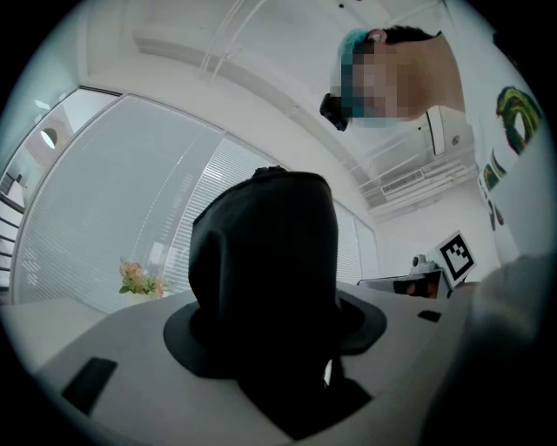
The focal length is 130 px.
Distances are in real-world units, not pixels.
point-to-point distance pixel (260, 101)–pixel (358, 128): 156 centimetres
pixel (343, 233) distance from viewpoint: 161 centimetres
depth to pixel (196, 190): 72 centimetres
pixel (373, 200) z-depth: 284 centimetres
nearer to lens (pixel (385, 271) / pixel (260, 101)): pixel (260, 101)
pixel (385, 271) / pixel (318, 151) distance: 270 centimetres
